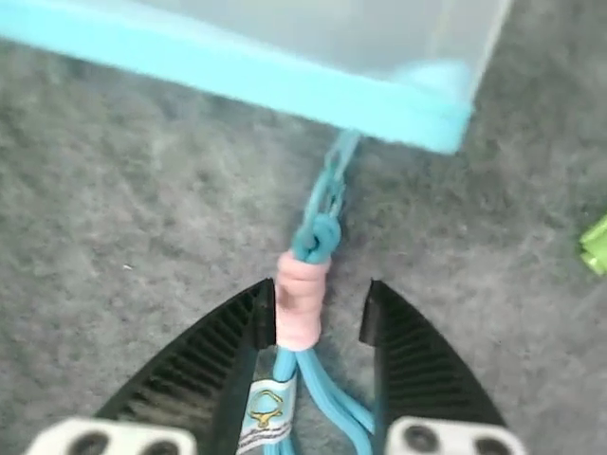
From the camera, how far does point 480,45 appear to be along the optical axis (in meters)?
0.109

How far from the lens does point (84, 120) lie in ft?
0.388

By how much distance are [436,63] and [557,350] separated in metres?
0.104

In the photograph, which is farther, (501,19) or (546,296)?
(546,296)

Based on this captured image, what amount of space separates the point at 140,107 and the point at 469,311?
0.383ft

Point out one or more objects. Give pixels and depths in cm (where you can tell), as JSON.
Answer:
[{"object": "pink sleeve", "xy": [300, 301], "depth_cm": 12.3}, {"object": "blue zip cord", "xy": [327, 194]}]

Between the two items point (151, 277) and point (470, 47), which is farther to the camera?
point (151, 277)

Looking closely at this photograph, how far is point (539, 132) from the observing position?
117mm

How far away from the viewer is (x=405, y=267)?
0.134m

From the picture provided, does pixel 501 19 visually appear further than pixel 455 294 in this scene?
No

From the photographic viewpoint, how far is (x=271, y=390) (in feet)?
0.470

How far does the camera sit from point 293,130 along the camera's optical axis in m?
0.118

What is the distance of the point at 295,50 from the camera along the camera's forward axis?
0.360 ft

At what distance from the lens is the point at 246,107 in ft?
0.380

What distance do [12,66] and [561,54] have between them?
0.143m

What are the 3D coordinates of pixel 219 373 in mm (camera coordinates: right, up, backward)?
(-20, -31, -93)

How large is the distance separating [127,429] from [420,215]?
3.60 inches

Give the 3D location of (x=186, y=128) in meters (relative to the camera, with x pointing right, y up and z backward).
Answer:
(-0.035, 0.028, -0.118)
